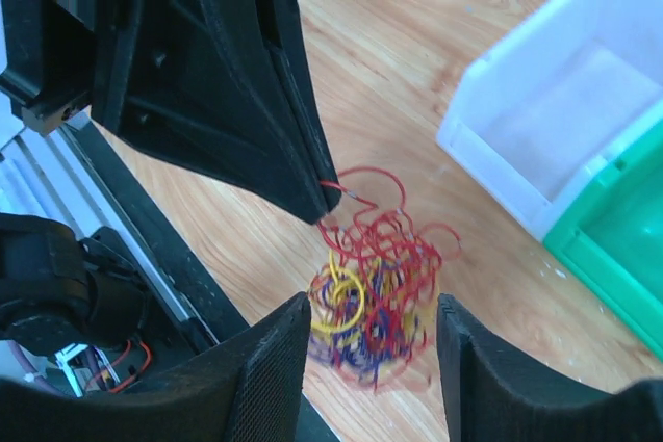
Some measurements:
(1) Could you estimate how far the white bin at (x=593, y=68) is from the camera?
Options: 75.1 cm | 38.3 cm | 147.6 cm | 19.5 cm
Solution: 38.3 cm
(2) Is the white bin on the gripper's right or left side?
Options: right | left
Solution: right
